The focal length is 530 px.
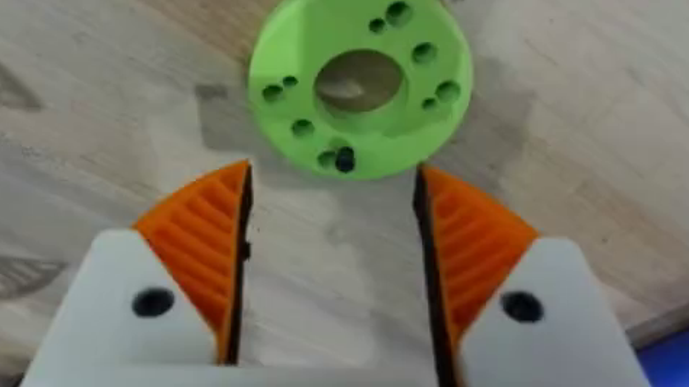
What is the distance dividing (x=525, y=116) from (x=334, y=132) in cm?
8.8

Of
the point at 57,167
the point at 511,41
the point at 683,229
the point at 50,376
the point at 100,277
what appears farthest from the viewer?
the point at 683,229

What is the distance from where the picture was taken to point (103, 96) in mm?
225

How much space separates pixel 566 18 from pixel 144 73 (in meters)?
0.174

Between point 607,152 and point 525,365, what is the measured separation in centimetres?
17.1

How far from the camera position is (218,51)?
0.702 feet

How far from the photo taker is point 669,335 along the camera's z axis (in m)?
0.342

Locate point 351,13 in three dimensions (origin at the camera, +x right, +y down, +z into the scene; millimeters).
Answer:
(3, -65, 188)

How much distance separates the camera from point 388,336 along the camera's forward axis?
0.337m

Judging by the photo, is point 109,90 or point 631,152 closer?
point 109,90

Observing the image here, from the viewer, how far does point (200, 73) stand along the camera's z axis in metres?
0.220

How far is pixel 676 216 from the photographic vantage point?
28.4 centimetres

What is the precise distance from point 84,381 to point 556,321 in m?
0.106

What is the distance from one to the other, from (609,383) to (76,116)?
22.2cm

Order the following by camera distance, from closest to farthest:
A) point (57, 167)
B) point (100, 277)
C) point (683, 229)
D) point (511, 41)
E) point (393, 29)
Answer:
point (100, 277), point (393, 29), point (511, 41), point (57, 167), point (683, 229)

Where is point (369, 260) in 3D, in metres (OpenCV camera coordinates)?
(0.013, 0.037, 0.294)

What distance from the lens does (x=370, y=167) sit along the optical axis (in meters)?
0.235

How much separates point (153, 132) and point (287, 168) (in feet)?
0.209

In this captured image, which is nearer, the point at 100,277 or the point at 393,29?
the point at 100,277

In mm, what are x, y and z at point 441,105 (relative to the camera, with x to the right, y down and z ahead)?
(39, -36, 216)

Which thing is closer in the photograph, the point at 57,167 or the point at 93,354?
the point at 93,354

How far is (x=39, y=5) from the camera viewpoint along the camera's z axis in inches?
7.81

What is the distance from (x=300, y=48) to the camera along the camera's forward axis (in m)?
0.197
